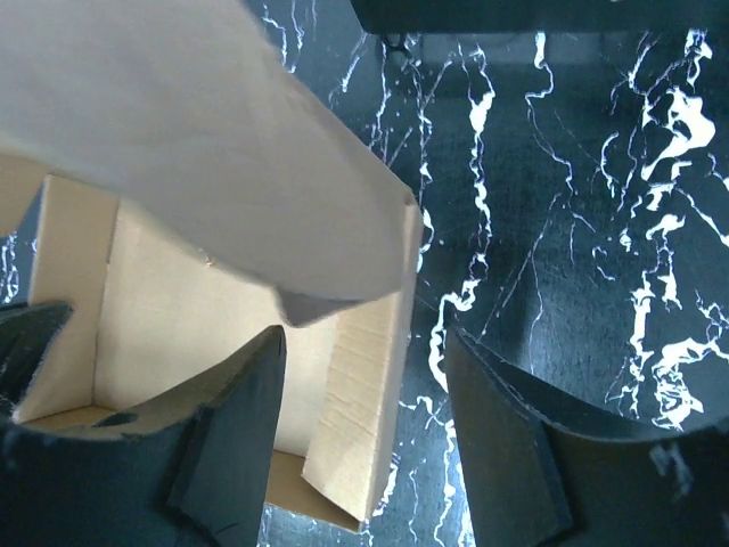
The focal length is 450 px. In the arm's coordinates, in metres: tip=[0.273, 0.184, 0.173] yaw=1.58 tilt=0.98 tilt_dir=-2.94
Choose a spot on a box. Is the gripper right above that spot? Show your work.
Box: pixel (153, 302)
Going straight down, the gripper lands at: (430, 325)
Error right in the image ≈ -0.220 m
Error up in the image ≈ 0.018 m
Image right, in the arm's axes = (cos(yaw), sin(yaw)) = (cos(1.58), sin(1.58)) = (-0.009, 1.000)
Image up, in the arm's axes = (-sin(yaw), cos(yaw)) = (-1.000, -0.009)
Move = error right × image right + error up × image up = -0.220 × (-0.009, 1.000) + 0.018 × (-1.000, -0.009) = (-0.016, -0.220) m
Target = tip + move = (0.273, 0.184) + (-0.016, -0.220) = (0.257, -0.036) m
Length of the move = √((-0.016)² + (-0.220)²) = 0.221 m
Lined up (within 0.02 m)? 0.221 ≥ 0.02, so no
